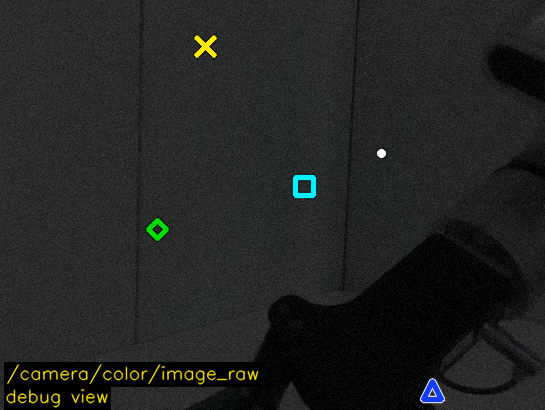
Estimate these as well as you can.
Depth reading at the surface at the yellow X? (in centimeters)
72.0

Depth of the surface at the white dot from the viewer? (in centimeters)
96.2

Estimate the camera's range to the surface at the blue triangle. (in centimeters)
60.8

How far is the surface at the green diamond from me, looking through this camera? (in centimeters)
68.5

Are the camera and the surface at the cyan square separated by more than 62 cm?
yep

